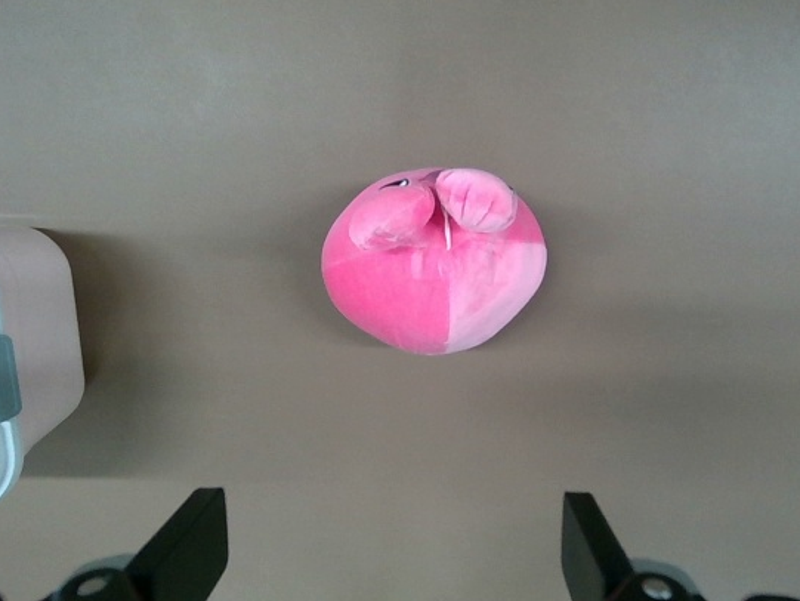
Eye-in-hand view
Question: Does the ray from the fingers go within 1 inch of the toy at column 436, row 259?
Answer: No.

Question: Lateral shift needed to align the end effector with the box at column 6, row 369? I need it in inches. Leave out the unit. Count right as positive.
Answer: -11.6

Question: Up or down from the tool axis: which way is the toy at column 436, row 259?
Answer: up

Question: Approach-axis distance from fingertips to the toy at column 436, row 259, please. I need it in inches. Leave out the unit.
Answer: 9.6

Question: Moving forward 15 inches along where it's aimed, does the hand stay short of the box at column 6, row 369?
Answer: No.

